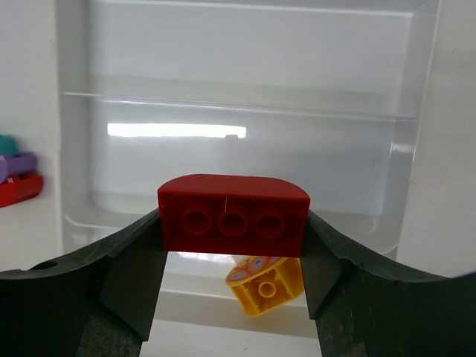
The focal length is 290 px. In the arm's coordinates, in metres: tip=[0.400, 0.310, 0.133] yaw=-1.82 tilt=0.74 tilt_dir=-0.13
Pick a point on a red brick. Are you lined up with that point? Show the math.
Red brick: at (233, 212)
Spot straight below the gripper: (233, 213)
Gap right in the image ≈ 0.005 m
Gap up in the image ≈ 0.009 m
Image right, in the arm's axes = (cos(yaw), sin(yaw)) = (cos(-1.82), sin(-1.82)) = (-0.247, -0.969)
Image up, in the arm's axes = (-sin(yaw), cos(yaw)) = (0.969, -0.247)
Move = gap right × image right + gap up × image up = 0.005 × (-0.247, -0.969) + 0.009 × (0.969, -0.247) = (0.007, -0.007) m
Goal = tip + move = (0.400, 0.310) + (0.007, -0.007) = (0.407, 0.303) m
Distance to move = √(0.007² + (-0.007)²) = 0.010 m
Lined up (within 0.02 m)? 0.010 < 0.02, so yes
